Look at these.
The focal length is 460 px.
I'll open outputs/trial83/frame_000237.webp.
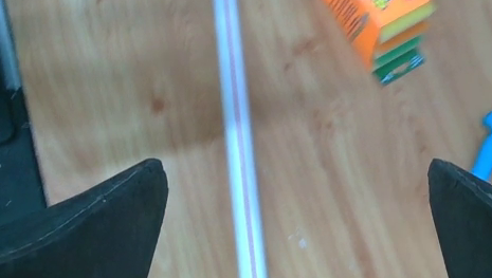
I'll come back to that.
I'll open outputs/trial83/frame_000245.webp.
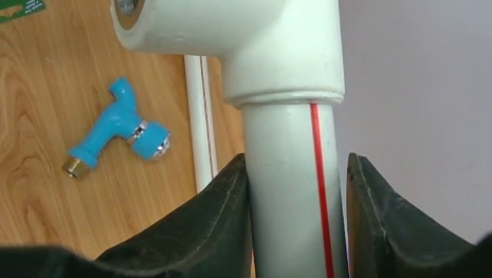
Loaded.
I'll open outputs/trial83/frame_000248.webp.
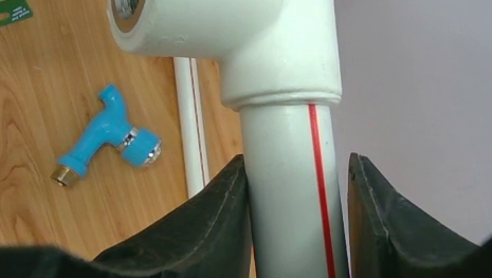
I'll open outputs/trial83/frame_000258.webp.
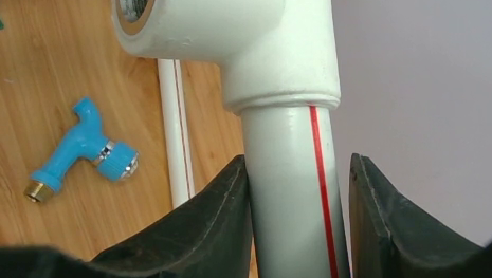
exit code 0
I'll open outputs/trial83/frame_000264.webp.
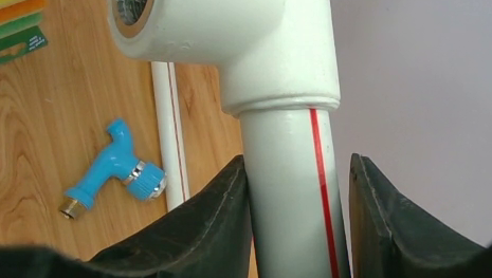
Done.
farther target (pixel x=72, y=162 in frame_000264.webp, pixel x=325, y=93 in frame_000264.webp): Pixel x=72, y=162 in frame_000264.webp
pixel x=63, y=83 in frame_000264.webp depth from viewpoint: 478 millimeters
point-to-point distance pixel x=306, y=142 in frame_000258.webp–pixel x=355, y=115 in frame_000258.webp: 474 millimeters
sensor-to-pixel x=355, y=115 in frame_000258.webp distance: 570 millimeters
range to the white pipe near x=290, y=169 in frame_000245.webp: 114 millimeters
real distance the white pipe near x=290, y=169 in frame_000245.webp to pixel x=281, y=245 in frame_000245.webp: 19 millimeters
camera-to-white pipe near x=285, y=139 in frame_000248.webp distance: 114 millimeters
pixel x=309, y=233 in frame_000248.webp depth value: 113 millimeters
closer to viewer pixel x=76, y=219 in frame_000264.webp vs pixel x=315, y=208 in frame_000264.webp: Pixel x=315, y=208 in frame_000264.webp
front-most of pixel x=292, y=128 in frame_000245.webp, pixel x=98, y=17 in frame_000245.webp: Pixel x=292, y=128 in frame_000245.webp
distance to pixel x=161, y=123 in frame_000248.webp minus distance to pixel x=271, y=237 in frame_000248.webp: 411 millimeters
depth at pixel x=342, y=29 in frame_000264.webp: 585 millimeters
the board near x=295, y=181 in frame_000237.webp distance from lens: 464 millimeters
